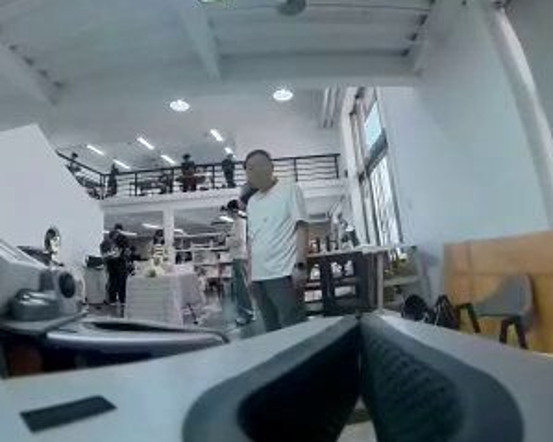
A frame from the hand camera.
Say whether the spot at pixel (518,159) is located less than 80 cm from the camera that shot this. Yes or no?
No
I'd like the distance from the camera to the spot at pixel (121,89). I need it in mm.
2562 mm or so.
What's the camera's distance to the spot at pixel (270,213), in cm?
Depth: 190 cm.
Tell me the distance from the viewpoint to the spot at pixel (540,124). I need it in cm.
The spot at pixel (540,124) sits about 106 cm away.
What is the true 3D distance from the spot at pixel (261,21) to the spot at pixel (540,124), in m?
Around 2.20 m.
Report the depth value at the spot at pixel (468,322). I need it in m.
I'd estimate 1.67 m.
